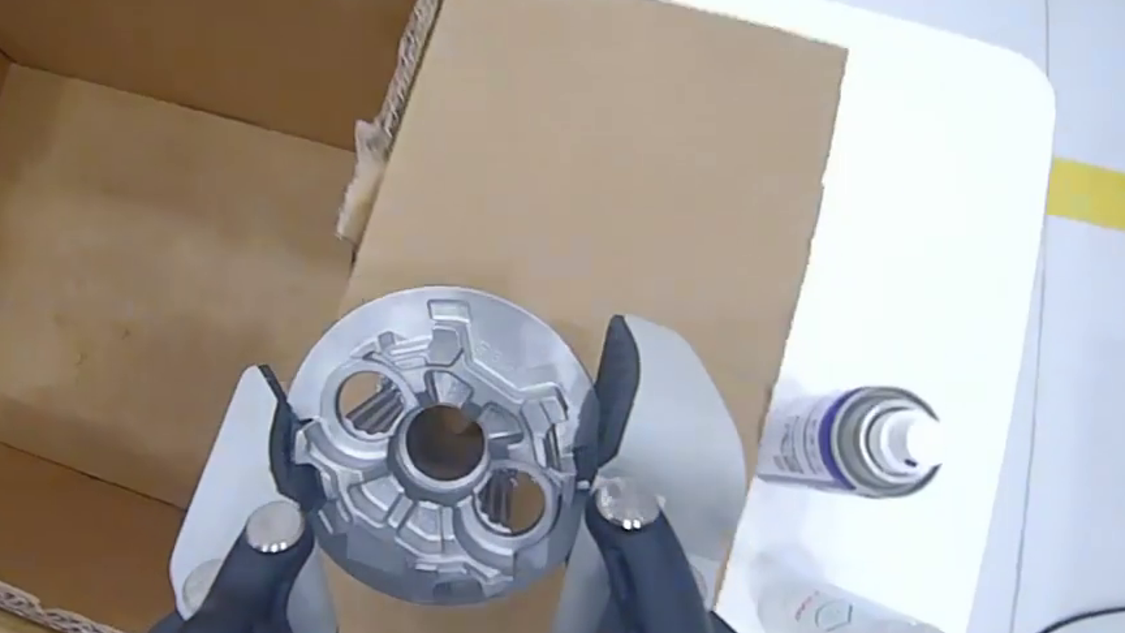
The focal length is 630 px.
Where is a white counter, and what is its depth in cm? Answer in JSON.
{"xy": [914, 236], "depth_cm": 33.1}
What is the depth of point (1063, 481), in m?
0.836
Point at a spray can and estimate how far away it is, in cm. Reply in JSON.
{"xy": [853, 443], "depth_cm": 23.0}
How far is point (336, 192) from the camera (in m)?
0.354
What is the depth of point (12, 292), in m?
0.358
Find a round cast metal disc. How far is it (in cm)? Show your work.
Position in the image: (444, 461)
Edge pixels: (442, 288), (442, 603)
Span in the image = 603 − 288 = 315 px
Actual span ≈ 5.6 cm
Distance from the camera = focal length × actual span / span in the image = 630 × 5.6 / 315 = 11.2 cm
